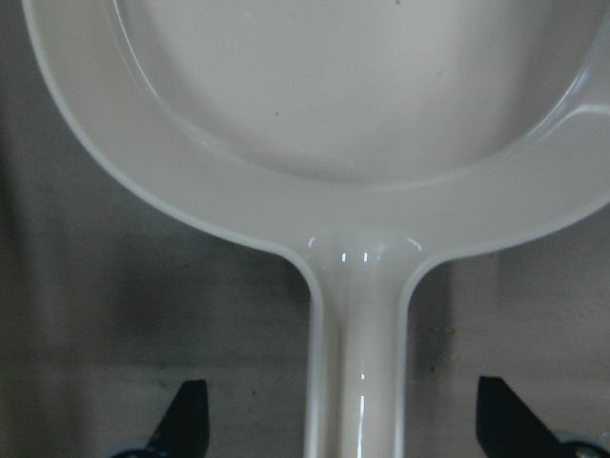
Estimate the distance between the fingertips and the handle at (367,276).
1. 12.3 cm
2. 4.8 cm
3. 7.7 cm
2

